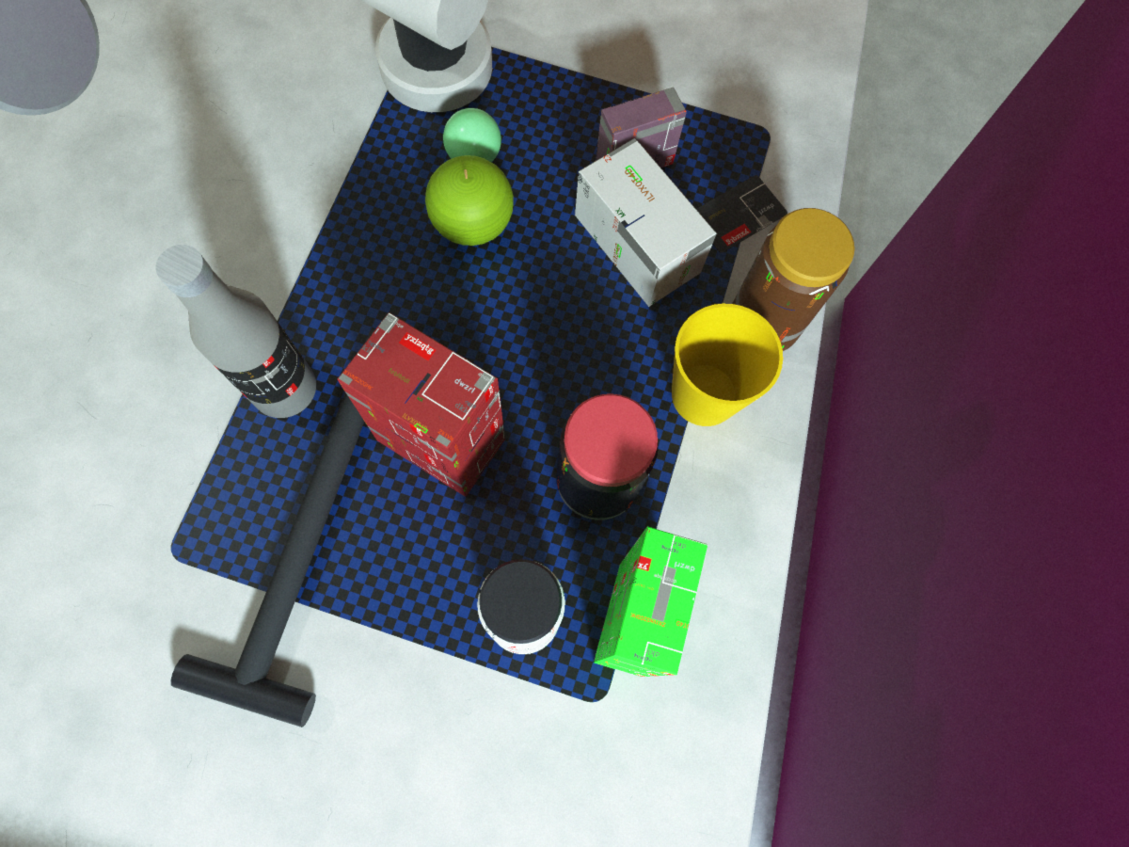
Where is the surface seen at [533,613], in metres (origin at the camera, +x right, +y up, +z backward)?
(-0.021, -0.129, -0.556)

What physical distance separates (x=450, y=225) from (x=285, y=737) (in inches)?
18.13

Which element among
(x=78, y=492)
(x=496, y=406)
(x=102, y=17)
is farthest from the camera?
(x=102, y=17)

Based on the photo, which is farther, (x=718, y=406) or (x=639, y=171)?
(x=639, y=171)

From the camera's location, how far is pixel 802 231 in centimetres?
65.0

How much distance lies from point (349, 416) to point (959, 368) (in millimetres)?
772

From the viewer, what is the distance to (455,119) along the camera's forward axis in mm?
785

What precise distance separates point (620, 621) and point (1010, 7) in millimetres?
2024

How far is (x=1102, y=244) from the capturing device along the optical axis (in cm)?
79.2

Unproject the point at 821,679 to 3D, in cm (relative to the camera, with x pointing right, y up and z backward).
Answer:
(40.7, -40.5, -129.4)

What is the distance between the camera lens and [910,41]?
1867 mm

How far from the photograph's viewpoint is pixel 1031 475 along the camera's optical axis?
32.43 inches

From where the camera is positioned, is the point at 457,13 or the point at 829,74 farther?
the point at 829,74

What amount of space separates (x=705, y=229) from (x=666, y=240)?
0.122 feet

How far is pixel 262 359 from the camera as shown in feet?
2.076

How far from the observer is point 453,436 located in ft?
1.900

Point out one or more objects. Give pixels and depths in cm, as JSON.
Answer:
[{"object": "bottle", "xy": [238, 335], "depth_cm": 59.8}, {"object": "ball", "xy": [472, 135], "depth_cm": 78.0}]

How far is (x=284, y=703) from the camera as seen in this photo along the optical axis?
0.646 meters
